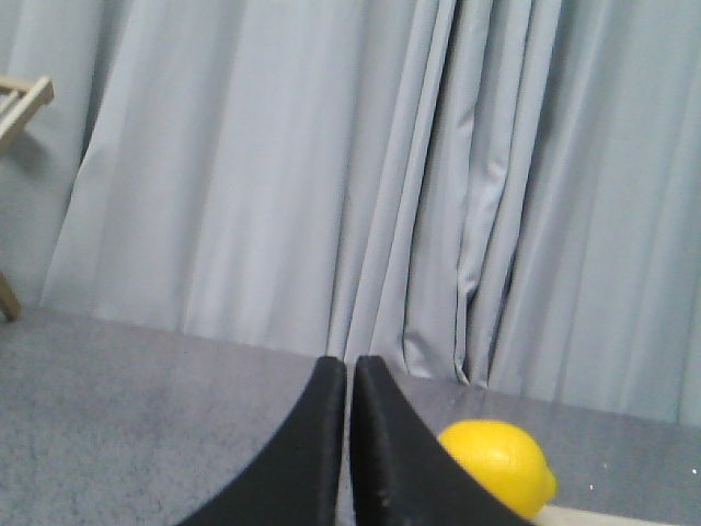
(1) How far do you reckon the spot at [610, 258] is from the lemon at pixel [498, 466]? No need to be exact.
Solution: 0.54 m.
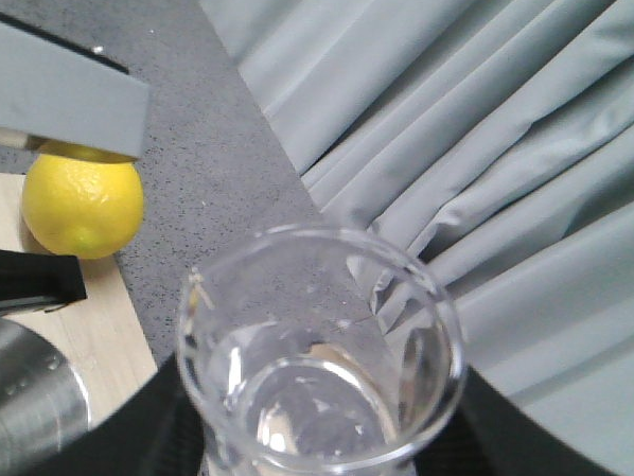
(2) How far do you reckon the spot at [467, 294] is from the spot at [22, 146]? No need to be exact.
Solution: 0.49 m.
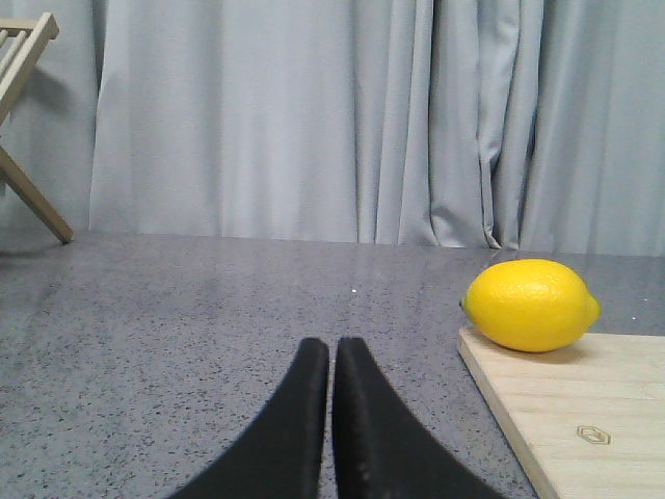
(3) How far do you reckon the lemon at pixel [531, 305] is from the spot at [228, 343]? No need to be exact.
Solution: 0.23 m.
